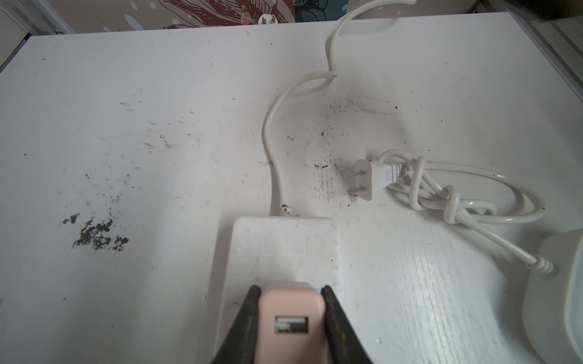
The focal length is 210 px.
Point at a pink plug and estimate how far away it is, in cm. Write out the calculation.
Pixel: (290, 321)
Opposite edges: (258, 323), (324, 323)
Size in pixels = 324 - 258 = 66 px
Actual size: about 2.4 cm
Depth = focal length * actual size / size in pixels = 210 * 2.4 / 66 = 7.6 cm
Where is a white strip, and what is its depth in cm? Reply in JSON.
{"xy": [284, 248], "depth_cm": 13.9}
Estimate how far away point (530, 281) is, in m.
0.147
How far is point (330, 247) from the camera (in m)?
0.139
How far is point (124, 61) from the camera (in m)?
0.274
